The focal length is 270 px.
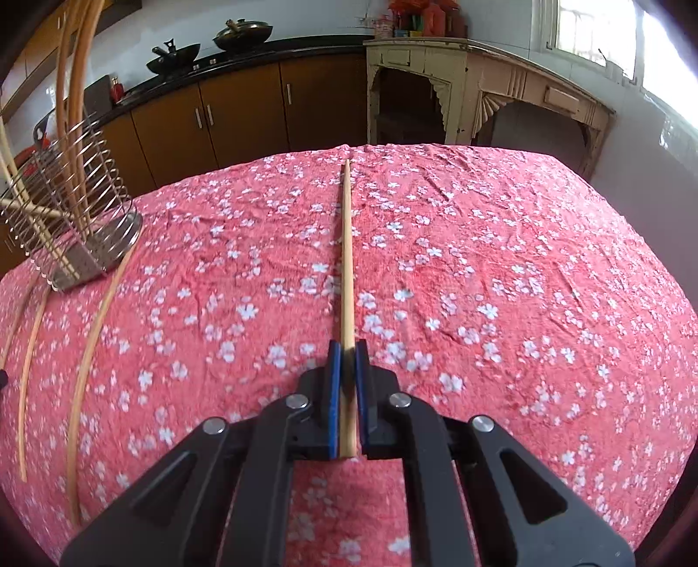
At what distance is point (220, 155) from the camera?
3.527ft

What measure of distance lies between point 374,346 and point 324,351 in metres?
0.024

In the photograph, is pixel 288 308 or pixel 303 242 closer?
pixel 288 308

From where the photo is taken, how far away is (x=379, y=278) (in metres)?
0.159

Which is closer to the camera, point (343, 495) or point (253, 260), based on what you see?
point (343, 495)

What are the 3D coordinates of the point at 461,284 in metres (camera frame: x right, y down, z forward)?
(0.069, 0.000, 0.154)

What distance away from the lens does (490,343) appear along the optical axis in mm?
127

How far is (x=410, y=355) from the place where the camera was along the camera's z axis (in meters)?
0.125

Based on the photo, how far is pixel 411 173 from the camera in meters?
0.248

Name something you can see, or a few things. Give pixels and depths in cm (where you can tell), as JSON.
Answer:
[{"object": "holder", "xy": [70, 209]}, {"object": "cream wooden side table", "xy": [480, 87], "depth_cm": 42.2}]

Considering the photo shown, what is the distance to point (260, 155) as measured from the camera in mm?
1151

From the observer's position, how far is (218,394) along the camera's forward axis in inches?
4.38

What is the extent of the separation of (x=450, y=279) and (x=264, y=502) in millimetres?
150

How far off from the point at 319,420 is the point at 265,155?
4.385 feet

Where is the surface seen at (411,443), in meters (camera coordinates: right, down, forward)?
(0.017, 0.042, 0.061)

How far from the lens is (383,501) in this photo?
0.267 feet

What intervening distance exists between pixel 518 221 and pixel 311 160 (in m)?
0.216
